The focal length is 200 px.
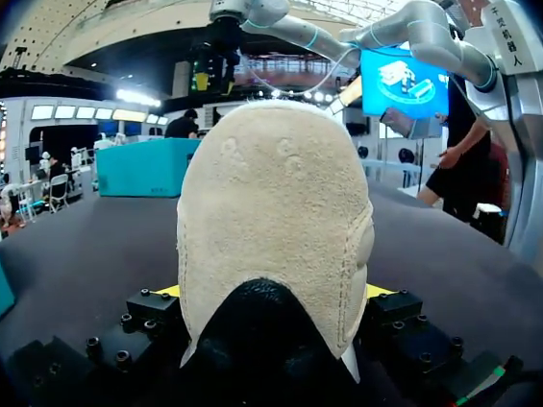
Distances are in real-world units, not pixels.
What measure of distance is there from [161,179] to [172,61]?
6456mm

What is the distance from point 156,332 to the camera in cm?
5.3

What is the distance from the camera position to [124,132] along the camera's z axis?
4.910 meters

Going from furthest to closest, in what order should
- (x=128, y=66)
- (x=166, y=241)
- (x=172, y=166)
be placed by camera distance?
(x=128, y=66), (x=172, y=166), (x=166, y=241)

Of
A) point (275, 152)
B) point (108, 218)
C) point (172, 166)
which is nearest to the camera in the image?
point (275, 152)

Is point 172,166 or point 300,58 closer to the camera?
point 172,166

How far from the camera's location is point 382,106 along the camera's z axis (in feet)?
4.219

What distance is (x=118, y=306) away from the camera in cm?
11.1

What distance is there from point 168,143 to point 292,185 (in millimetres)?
439

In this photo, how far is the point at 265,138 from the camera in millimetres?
61

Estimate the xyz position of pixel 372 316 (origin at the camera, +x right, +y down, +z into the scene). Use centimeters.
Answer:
(4.2, 4.7, 6.8)

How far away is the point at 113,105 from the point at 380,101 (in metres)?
6.533

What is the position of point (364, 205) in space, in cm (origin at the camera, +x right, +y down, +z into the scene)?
(3.1, 0.1, 6.2)

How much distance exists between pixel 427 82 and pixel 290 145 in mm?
1824

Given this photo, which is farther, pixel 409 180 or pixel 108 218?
pixel 409 180

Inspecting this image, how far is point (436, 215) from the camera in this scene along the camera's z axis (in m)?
0.331

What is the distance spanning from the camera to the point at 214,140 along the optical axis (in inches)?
2.53

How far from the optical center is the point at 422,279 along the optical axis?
0.148m

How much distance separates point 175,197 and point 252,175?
1.450 feet

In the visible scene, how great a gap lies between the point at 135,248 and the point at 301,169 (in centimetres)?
23.5

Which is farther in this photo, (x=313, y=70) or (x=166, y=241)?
(x=313, y=70)

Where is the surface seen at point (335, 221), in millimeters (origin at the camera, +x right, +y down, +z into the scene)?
(20, 5, 60)

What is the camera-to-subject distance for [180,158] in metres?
0.454
